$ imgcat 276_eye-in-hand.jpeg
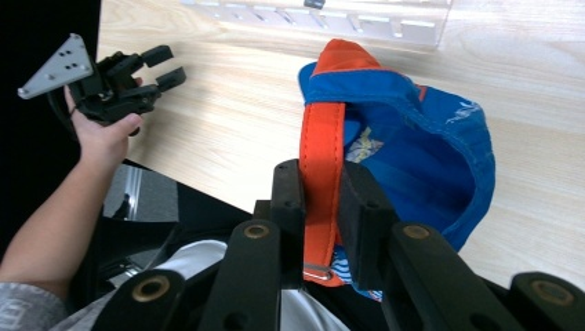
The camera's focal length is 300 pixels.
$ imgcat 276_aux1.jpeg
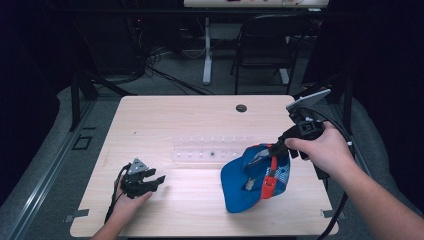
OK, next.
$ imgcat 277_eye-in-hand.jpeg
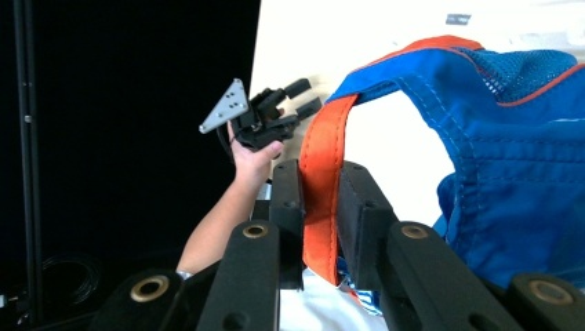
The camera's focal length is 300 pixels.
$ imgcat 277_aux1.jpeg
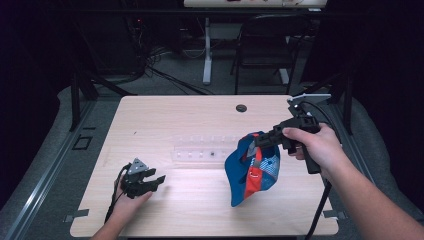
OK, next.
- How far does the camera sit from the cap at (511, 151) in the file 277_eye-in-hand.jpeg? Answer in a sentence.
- In camera coordinates, the cap at (511, 151) in the file 277_eye-in-hand.jpeg has a depth of 90 millimeters.
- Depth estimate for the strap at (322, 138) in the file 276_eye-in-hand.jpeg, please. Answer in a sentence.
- The strap at (322, 138) in the file 276_eye-in-hand.jpeg sits 114 millimeters from the camera.
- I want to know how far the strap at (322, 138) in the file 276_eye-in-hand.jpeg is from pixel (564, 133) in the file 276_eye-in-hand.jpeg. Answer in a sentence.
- The direct distance between the strap at (322, 138) in the file 276_eye-in-hand.jpeg and pixel (564, 133) in the file 276_eye-in-hand.jpeg works out to 265 millimeters.
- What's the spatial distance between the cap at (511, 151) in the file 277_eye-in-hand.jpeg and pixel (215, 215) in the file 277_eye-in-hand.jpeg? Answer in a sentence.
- The vector from the cap at (511, 151) in the file 277_eye-in-hand.jpeg to pixel (215, 215) in the file 277_eye-in-hand.jpeg has a length of 466 millimeters.
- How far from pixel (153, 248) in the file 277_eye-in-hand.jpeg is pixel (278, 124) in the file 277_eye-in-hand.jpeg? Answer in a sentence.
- A straight line from pixel (278, 124) in the file 277_eye-in-hand.jpeg to pixel (153, 248) in the file 277_eye-in-hand.jpeg would be 1175 millimeters long.
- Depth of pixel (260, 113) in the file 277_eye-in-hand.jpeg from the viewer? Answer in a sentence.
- In camera coordinates, pixel (260, 113) in the file 277_eye-in-hand.jpeg has a depth of 461 millimeters.
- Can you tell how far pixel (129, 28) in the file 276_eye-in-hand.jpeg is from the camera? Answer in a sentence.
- From the lens, pixel (129, 28) in the file 276_eye-in-hand.jpeg is about 507 millimeters away.
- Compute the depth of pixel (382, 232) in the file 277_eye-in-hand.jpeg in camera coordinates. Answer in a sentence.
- The depth at pixel (382, 232) in the file 277_eye-in-hand.jpeg is 78 millimeters.
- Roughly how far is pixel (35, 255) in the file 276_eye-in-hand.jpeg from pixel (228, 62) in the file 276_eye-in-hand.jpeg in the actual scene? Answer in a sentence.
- The vector from pixel (35, 255) in the file 276_eye-in-hand.jpeg to pixel (228, 62) in the file 276_eye-in-hand.jpeg has a length of 372 millimeters.
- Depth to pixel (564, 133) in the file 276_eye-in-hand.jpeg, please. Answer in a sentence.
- The camera is separated from pixel (564, 133) in the file 276_eye-in-hand.jpeg by 256 millimeters.
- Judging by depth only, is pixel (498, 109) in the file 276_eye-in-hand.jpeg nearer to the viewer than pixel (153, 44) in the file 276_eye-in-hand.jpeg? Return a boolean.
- true
